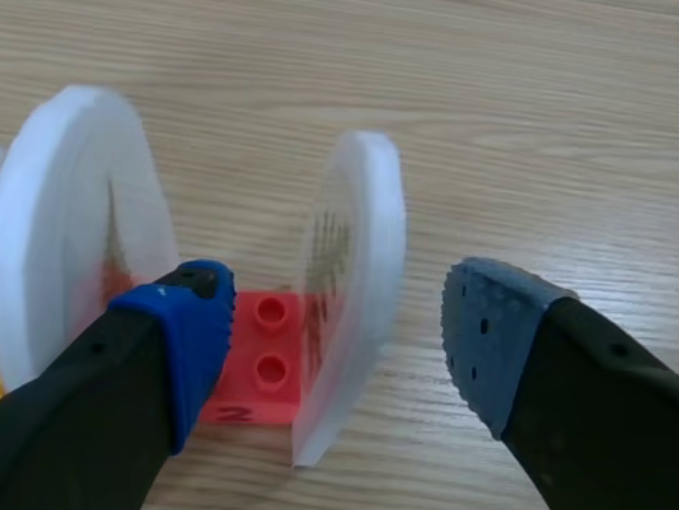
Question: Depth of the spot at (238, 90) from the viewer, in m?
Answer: 0.220 metres

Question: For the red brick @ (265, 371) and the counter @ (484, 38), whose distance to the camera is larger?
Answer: the counter

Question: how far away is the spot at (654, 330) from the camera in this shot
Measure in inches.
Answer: 8.0 inches

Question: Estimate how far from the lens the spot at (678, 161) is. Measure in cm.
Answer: 24.5 centimetres

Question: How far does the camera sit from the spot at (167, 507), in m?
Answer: 0.146 metres

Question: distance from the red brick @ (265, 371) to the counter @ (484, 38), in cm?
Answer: 18.7 centimetres

